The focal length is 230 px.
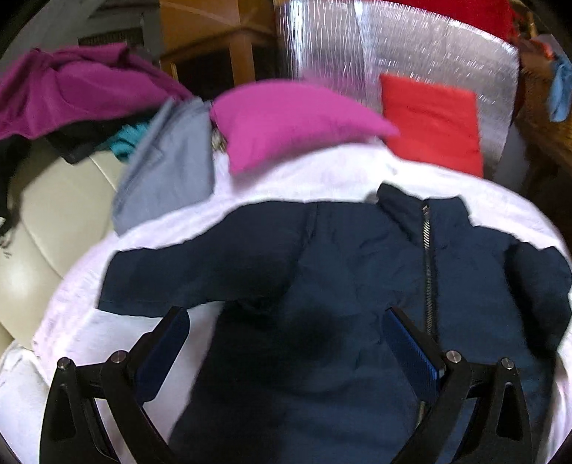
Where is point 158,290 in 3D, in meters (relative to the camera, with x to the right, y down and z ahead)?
(-0.170, 0.077, 0.262)

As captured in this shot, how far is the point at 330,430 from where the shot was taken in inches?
5.34

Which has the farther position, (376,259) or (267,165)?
(267,165)

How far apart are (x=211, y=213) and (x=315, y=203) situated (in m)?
0.19

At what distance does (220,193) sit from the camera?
510 mm

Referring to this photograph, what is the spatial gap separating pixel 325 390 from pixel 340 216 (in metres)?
0.25

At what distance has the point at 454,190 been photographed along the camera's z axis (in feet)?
1.47

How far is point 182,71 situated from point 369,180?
0.83 m

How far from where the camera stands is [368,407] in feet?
0.49

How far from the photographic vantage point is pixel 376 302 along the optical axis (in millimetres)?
244

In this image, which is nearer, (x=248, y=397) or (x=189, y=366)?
(x=248, y=397)

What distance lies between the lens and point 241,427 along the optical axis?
0.14 metres

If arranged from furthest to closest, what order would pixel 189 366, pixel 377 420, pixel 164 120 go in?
pixel 164 120, pixel 189 366, pixel 377 420

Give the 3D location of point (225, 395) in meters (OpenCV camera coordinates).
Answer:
(-0.057, 0.152, 0.168)

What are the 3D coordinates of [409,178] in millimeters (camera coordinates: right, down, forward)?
(303, -136, 491)

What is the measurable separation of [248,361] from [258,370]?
0.045 ft

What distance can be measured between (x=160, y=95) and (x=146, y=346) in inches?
26.15

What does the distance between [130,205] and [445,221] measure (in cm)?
62.7

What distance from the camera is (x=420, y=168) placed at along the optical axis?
0.54 metres

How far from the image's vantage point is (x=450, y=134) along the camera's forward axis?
0.57 meters

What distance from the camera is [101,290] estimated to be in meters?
0.27

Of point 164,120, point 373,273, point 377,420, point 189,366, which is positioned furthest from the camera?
point 164,120

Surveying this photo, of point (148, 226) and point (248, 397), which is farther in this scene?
point (148, 226)
